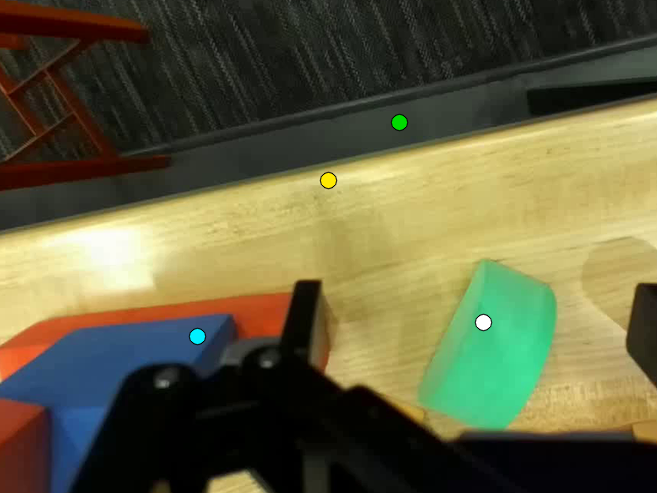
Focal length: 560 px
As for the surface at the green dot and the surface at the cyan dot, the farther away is the surface at the green dot.
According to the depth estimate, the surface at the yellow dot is 11 inches from the camera.
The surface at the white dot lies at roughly 9 inches from the camera.
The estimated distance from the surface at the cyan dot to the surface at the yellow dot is 4 inches.
